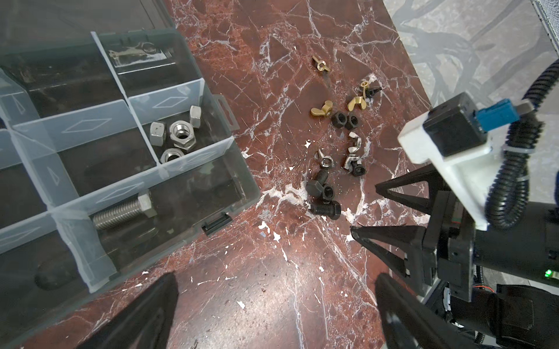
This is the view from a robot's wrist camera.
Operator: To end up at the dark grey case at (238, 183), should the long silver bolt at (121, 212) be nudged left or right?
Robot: Right
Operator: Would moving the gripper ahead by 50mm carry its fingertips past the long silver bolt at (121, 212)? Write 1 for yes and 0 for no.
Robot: 0
